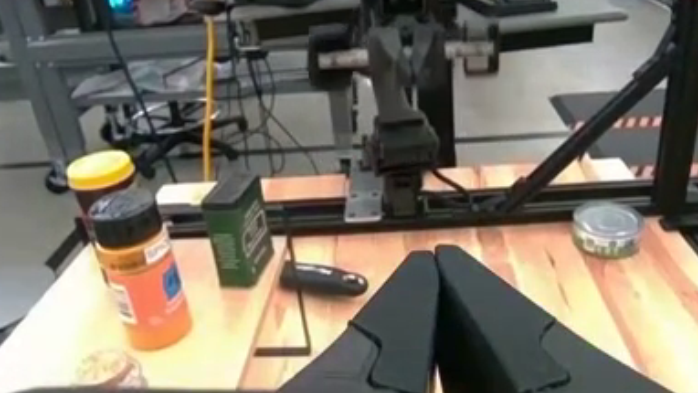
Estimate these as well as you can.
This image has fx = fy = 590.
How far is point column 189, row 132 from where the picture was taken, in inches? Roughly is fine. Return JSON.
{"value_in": 113}
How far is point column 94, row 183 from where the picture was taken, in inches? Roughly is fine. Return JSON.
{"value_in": 19}
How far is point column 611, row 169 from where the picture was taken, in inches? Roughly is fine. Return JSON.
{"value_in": 36}
